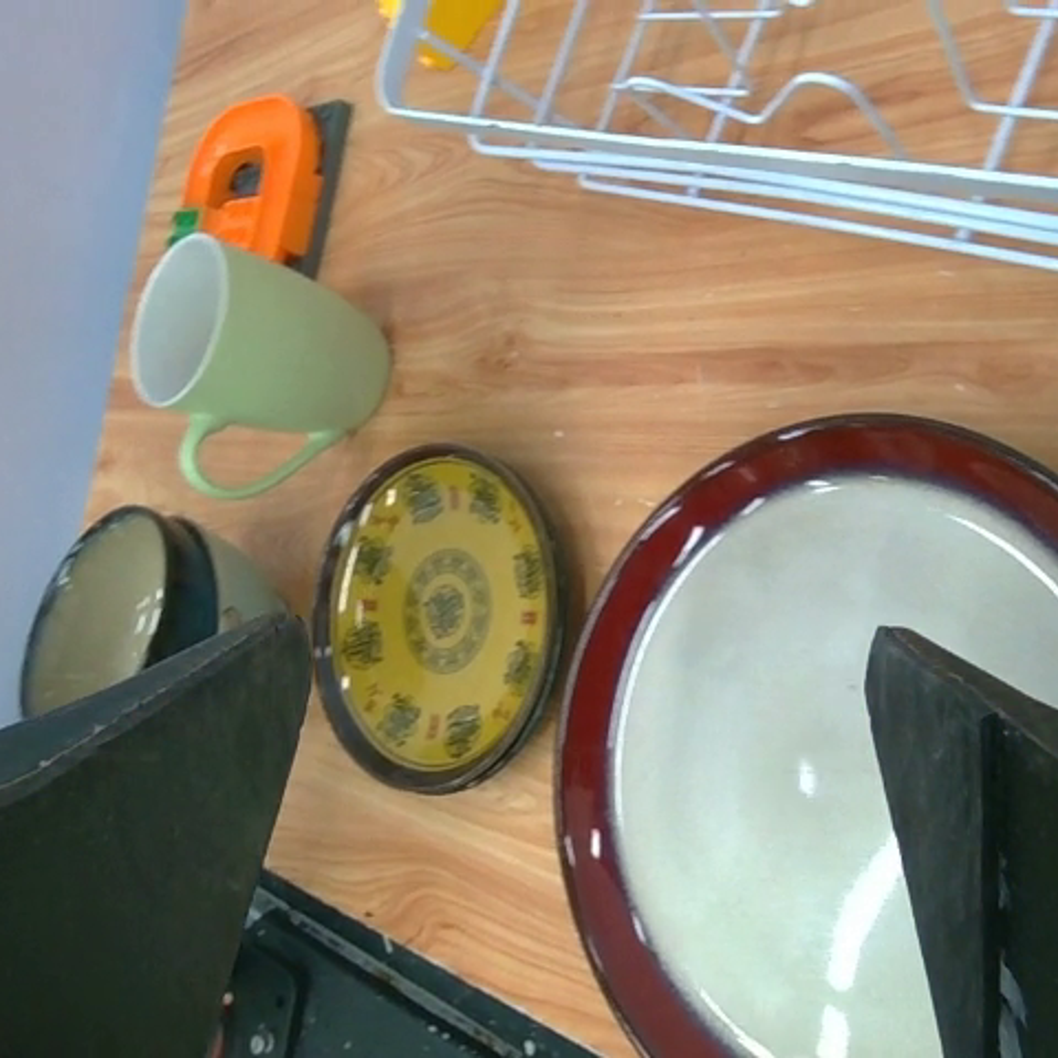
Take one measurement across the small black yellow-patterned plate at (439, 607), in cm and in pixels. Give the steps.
True size ≈ 15.0 cm
Edge pixels: (439, 446), (439, 792)
Size in pixels = 792 − 446 = 346 px
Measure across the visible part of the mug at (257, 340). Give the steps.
True size ≈ 9.3 cm
Edge pixels: (167, 407), (328, 289)
Size in pixels = √((328 − 167)² + (407 − 289)²) = 200 px
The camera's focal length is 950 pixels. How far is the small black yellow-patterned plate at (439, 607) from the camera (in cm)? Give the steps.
Depth = focal length × true size / size in pixels = 950 × 15.0 / 346 = 41.2 cm
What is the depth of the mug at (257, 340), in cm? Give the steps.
Depth = focal length × true size / size in pixels = 950 × 9.3 / 200 = 44.2 cm
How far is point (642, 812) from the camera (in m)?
0.31
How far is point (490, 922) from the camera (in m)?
0.39
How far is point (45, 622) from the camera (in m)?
0.49
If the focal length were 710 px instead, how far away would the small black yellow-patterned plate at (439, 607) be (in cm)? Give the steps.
Depth = focal length × true size / size in pixels = 710 × 15.0 / 346 = 30.8 cm
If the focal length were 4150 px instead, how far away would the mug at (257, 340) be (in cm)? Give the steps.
Depth = focal length × true size / size in pixels = 4150 × 9.3 / 200 = 193.0 cm
